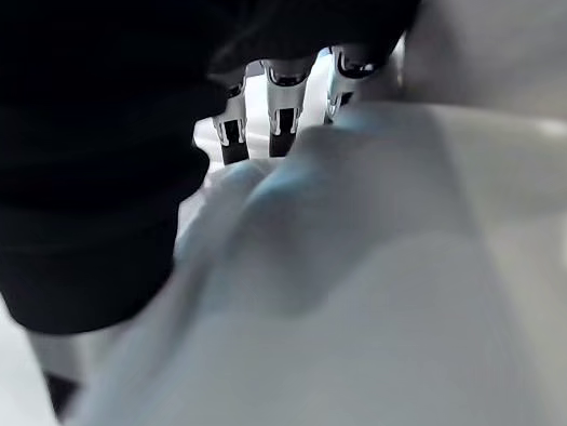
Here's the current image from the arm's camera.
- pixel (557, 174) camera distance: 10 centimetres
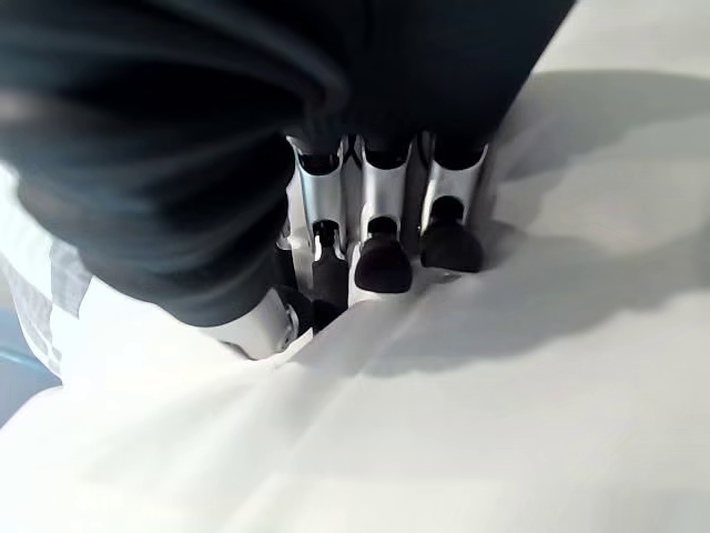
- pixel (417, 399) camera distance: 10 centimetres
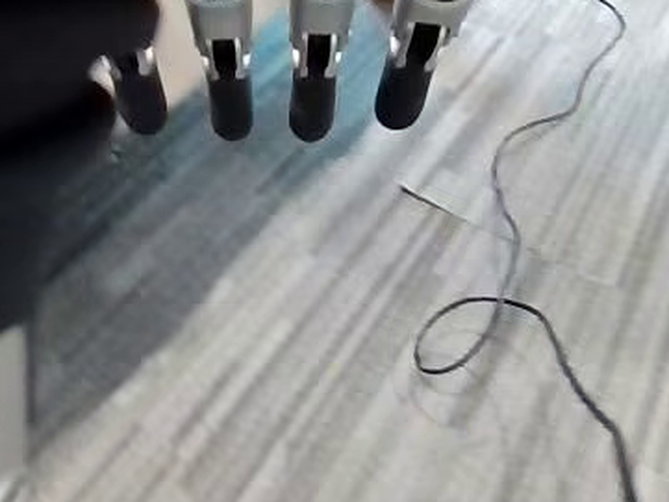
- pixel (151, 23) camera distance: 7 centimetres
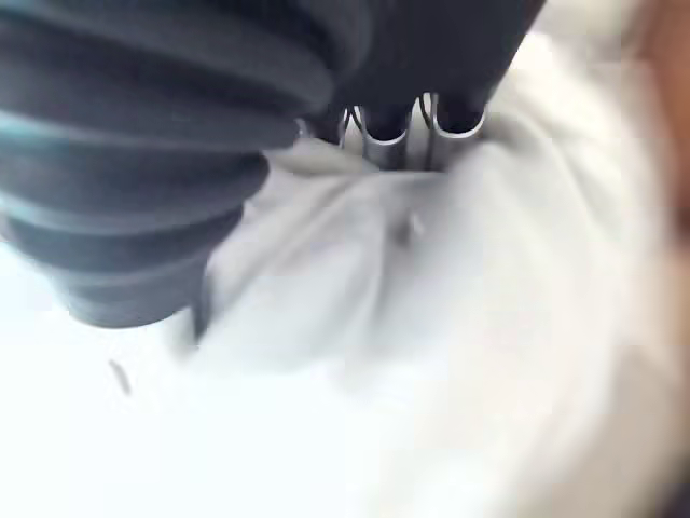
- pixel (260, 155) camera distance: 8 centimetres
